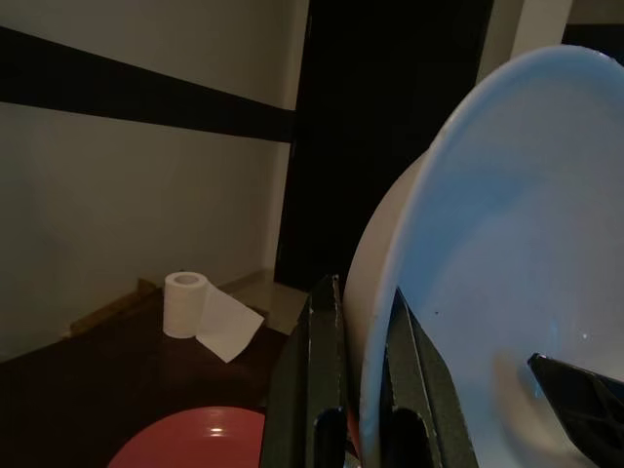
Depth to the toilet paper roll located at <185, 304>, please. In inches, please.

25.8 inches

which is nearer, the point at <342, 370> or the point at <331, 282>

the point at <342, 370>

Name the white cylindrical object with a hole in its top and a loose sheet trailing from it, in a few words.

A roll of paper

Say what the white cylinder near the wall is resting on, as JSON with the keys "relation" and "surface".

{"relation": "on", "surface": "dark table"}

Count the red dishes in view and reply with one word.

One

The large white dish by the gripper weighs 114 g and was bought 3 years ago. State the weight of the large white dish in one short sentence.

The large white dish weighs 114 g.

